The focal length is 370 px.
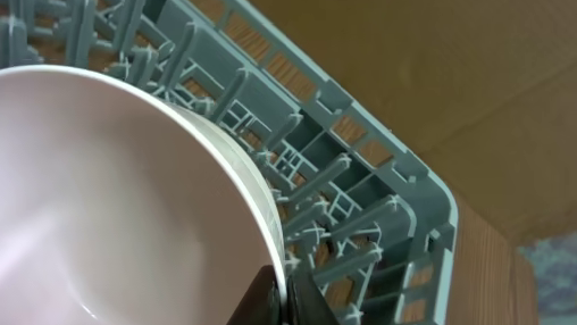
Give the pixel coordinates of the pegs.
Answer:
(190,48)

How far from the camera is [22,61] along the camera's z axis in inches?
8.99

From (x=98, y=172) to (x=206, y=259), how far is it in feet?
0.165

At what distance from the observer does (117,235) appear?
5.56 inches

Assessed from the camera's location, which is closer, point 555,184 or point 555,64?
point 555,64

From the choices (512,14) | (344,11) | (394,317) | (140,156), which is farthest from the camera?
(344,11)

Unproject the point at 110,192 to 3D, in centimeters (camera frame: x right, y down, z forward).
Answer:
(-6.7, 1.1, 13.7)

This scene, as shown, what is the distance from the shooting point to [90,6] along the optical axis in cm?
25.1

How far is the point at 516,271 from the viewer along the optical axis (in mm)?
524

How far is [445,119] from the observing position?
1.577 feet

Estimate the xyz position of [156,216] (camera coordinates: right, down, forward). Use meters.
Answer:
(-0.050, 0.020, 0.139)

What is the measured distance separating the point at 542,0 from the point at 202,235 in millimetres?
409

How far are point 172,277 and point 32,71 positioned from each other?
3.39 inches

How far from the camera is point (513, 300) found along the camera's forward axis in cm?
48.5

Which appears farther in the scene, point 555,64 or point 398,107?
point 398,107

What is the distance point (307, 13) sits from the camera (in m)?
0.468

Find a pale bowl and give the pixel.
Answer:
(82, 201)

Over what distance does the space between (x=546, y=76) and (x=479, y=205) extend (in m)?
0.207

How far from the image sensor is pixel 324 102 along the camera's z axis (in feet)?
1.096
